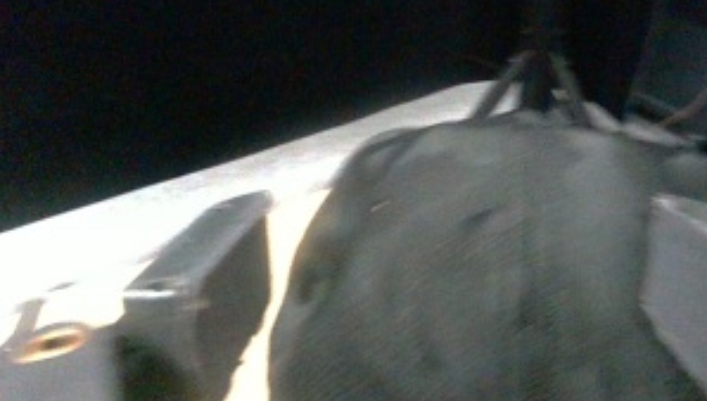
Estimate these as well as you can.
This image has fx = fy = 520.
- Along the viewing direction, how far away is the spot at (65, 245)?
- 4.3 ft
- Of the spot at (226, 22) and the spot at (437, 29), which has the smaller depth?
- The spot at (226, 22)
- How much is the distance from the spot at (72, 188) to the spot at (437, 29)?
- 3.3 ft
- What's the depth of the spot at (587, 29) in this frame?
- 4.4 ft
